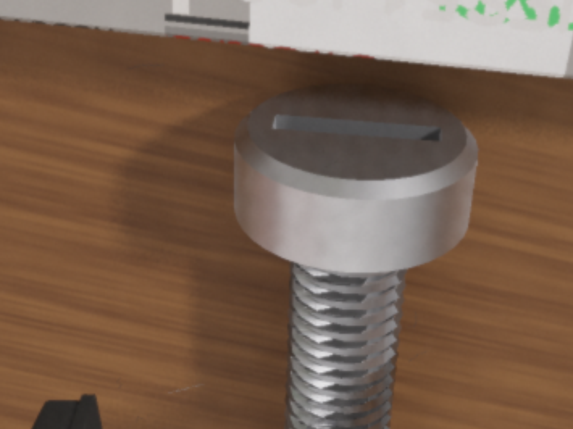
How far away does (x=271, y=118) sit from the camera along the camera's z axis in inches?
6.25

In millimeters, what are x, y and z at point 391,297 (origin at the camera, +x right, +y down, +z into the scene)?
(17, 14, 166)

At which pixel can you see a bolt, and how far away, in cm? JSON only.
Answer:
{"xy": [347, 215], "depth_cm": 14.3}

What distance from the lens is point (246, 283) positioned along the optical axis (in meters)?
0.197

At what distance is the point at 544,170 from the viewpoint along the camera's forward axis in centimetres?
17.8

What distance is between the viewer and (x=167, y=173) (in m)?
0.187

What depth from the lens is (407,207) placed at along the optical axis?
0.471 ft

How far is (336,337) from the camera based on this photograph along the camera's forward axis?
167 mm

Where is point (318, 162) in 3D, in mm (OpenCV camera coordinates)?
(5, -8, 147)

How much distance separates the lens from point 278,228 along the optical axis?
14.9 cm

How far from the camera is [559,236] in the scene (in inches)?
7.26
